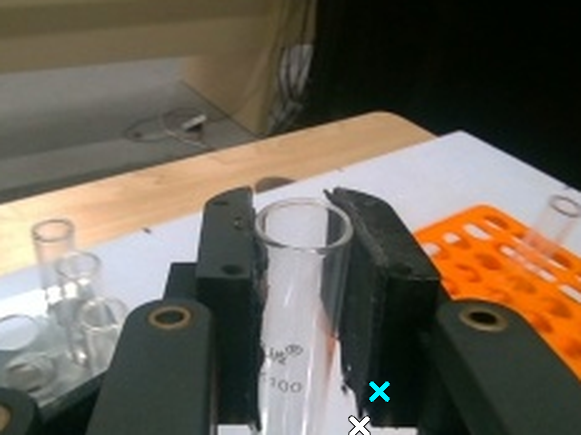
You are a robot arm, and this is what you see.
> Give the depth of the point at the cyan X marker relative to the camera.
8.4 centimetres.
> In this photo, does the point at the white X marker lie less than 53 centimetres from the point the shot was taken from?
Yes.
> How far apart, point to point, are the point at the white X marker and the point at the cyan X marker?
21.7 centimetres.
